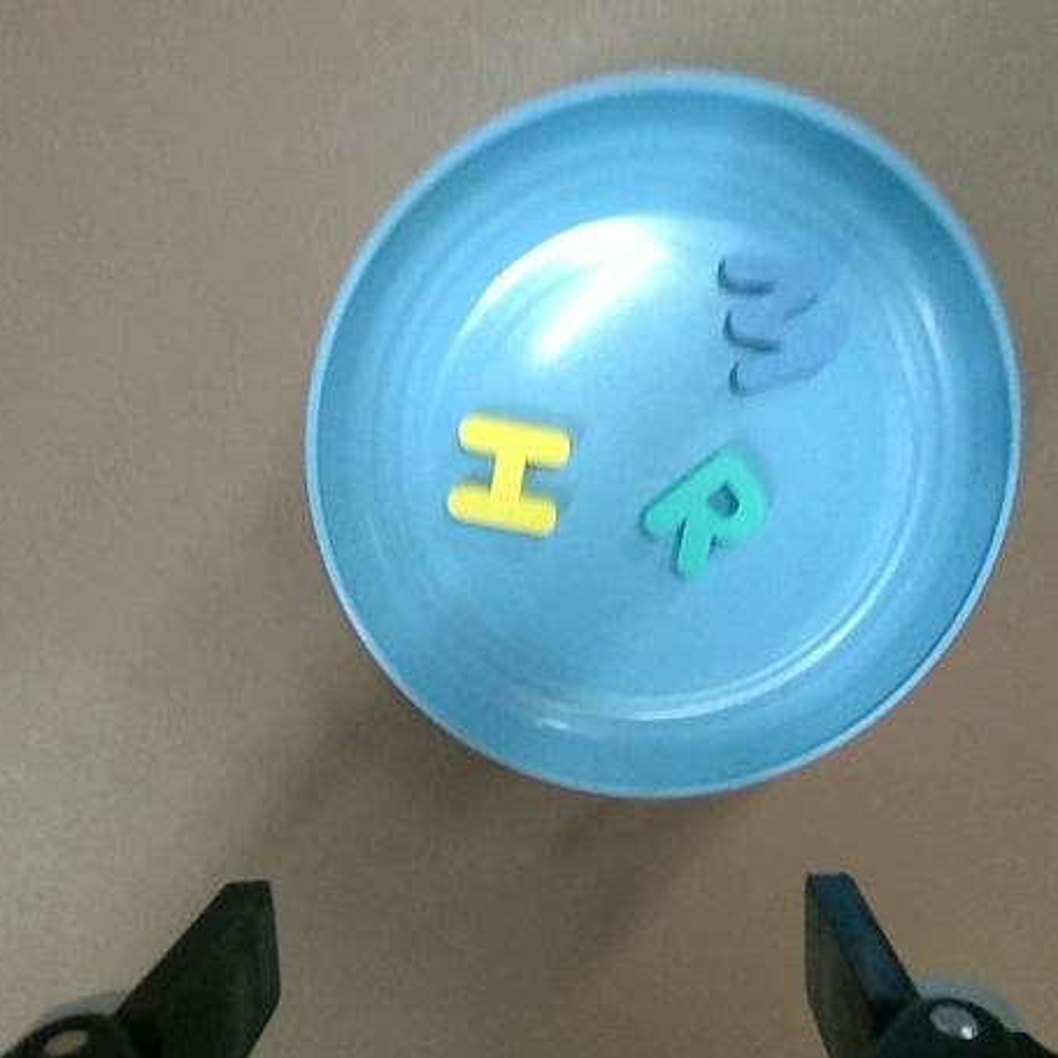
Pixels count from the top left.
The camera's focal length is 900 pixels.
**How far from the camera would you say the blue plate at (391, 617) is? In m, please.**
Depth: 0.258m.

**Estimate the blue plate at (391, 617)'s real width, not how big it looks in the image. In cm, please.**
Close to 19.6cm.

